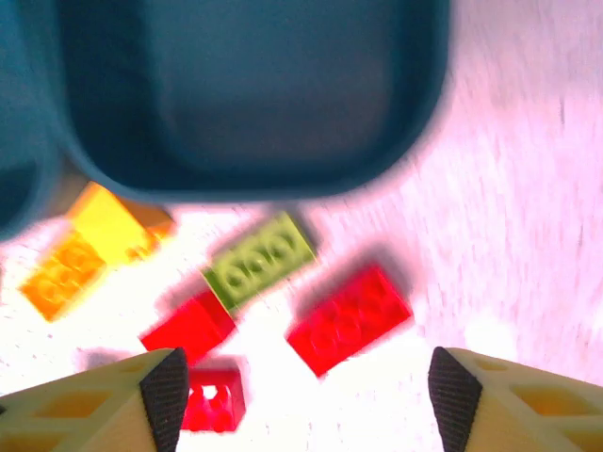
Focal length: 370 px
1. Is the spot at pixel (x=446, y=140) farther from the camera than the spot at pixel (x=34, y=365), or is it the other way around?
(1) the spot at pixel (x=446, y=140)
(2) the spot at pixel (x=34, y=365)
(2) the spot at pixel (x=34, y=365)
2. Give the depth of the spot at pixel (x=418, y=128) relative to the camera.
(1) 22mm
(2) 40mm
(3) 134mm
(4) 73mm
(3) 134mm
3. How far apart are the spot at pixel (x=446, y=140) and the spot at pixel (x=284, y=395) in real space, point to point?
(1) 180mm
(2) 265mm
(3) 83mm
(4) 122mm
(1) 180mm
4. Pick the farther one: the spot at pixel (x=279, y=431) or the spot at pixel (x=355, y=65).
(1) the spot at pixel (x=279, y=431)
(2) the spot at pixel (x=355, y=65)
(1) the spot at pixel (x=279, y=431)
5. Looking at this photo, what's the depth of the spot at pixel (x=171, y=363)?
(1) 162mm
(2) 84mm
(2) 84mm
